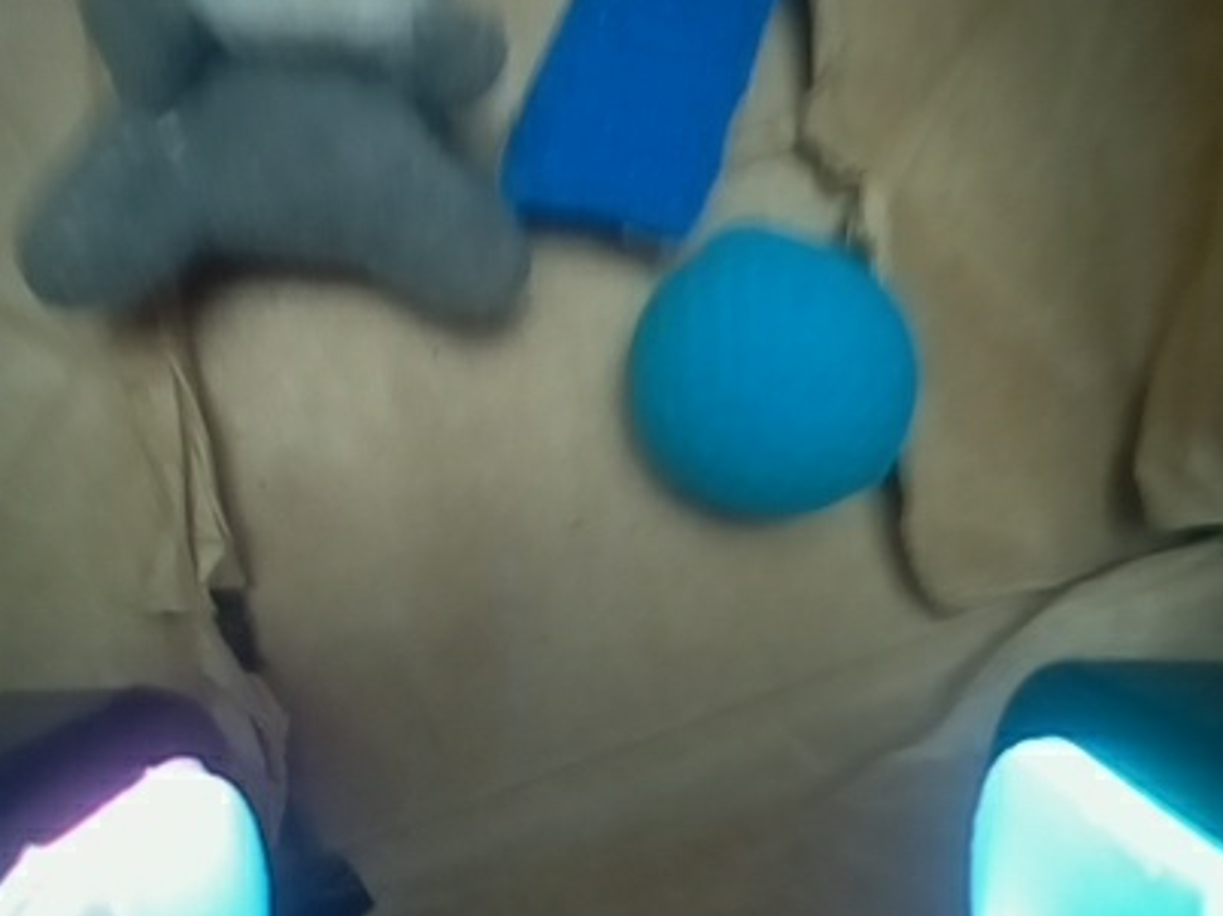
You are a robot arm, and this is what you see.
- Please work out how wide the teal ball is. [millimetres] Reply in plain English.
- Roughly 39 mm.
- What is the distance between the teal ball at (769, 368) and the gray animal at (271, 116), measured point to point (millimetres)? Reply in plain English.
- Roughly 69 mm in a straight line.
- Work out how far the teal ball is from the camera's viewpoint. [millimetres] Reply in plain English.
- 131 mm.
- distance from camera to the blue flat block (millimetres)? Reply in plain English.
- Depth: 136 mm.
- Along the viewing direction, how far away is the gray animal (millimetres)? Reply in plain English.
- I'd estimate 115 mm.
